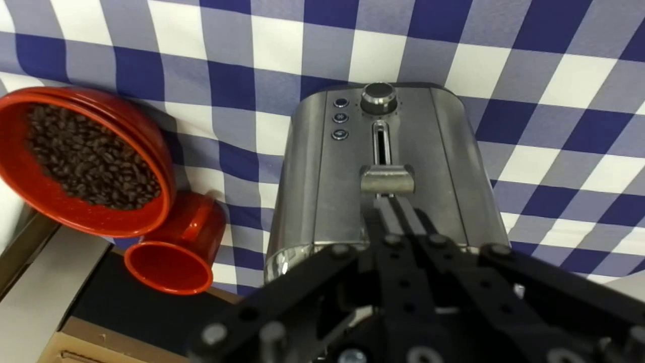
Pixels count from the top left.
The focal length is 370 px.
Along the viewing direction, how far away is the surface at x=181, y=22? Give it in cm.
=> 29.2 cm
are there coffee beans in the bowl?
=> yes, the bowl has dark coffee beans in it.
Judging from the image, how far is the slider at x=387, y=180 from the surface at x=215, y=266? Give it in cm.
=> 39.0 cm
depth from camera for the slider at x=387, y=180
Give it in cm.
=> 19.2 cm
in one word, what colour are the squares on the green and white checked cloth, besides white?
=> blue
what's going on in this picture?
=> a robot's gripper is over a silver toaster on a checked tablecloth, with a red bowl of coffee beans and a red mug off to the left.
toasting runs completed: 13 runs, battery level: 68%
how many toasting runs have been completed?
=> 13 runs have been completed.
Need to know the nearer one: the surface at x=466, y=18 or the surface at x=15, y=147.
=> The surface at x=466, y=18
